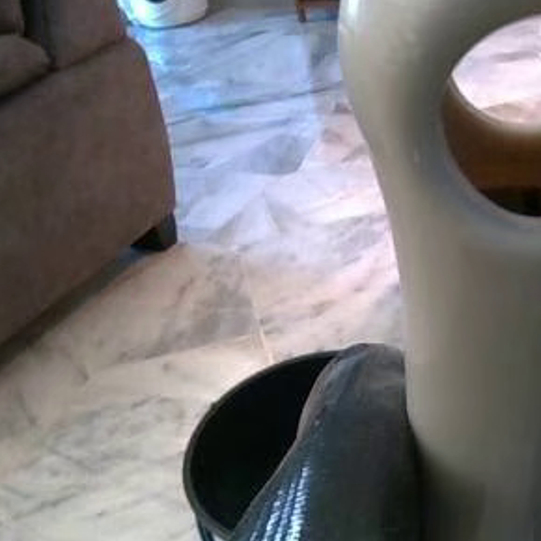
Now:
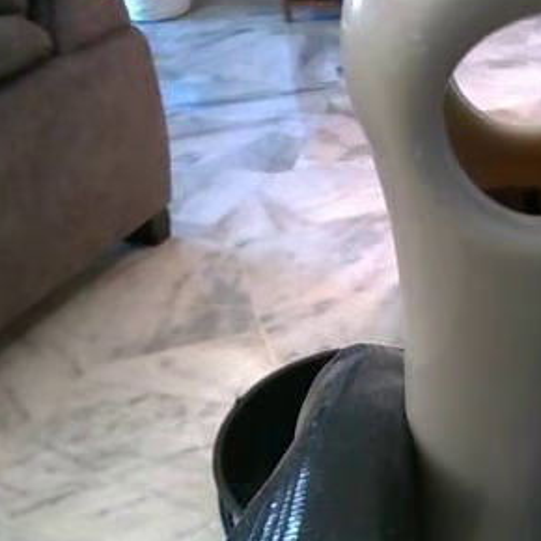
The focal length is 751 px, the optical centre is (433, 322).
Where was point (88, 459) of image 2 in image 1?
[90, 462]
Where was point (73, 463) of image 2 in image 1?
[75, 466]
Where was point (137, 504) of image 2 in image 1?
[133, 506]
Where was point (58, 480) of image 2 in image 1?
[61, 483]
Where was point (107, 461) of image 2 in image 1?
[107, 464]
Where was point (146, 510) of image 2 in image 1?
[142, 511]
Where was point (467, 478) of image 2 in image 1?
on the gripper
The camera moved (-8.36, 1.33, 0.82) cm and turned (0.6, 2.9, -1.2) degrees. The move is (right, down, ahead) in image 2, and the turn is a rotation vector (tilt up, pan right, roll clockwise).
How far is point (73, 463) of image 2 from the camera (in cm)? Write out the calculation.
Match in image 1: (75, 466)
Lens distortion: small
Without the rotation = (75, 466) rotated by (-0.6, -2.9, 1.2) degrees = (23, 470)
Disparity in x = 23 - 73 = -50 px
Pixels from centre = 23 - 433 = -410 px
Depth = (focal length * move right - pixels from centre * move ahead) / disparity = (751 * (-8.36) - (-410) * 0.82) / (-50) = (-6278.36 - (-336.2)) / (-50) = -5942.16 / (-50) = 118.8 cm
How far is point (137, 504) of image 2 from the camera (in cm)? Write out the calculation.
Match in image 1: (133, 506)
Lens distortion: small
Without the rotation = (133, 506) rotated by (-0.6, -2.9, 1.2) degrees = (83, 512)
Disparity in x = 83 - 137 = -54 px
Pixels from centre = 83 - 433 = -350 px
Depth = (focal length * move right - pixels from centre * move ahead) / disparity = (751 * (-8.36) - (-350) * 0.82) / (-54) = (-6278.36 - (-287)) / (-54) = -5991.36 / (-54) = 111.0 cm
